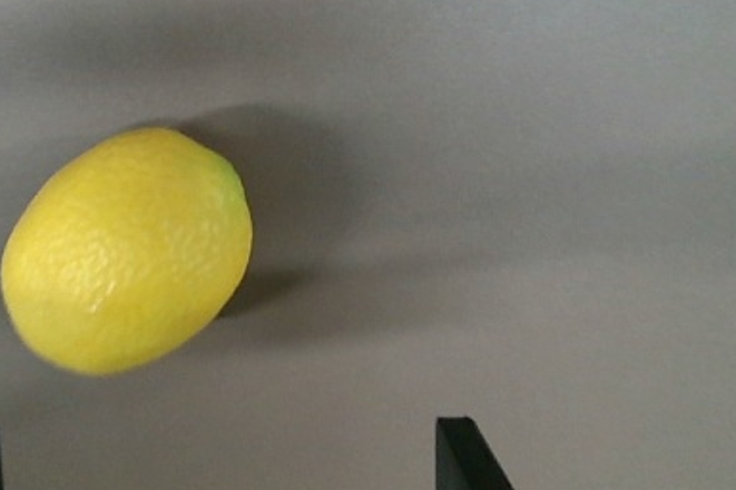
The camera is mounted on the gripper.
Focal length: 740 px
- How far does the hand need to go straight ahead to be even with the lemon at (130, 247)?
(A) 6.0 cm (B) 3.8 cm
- B
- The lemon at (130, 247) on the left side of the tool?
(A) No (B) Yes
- B
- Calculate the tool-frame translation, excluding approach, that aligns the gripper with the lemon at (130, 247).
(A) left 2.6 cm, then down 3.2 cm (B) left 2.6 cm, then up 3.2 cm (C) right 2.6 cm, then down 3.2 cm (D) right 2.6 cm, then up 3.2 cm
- B
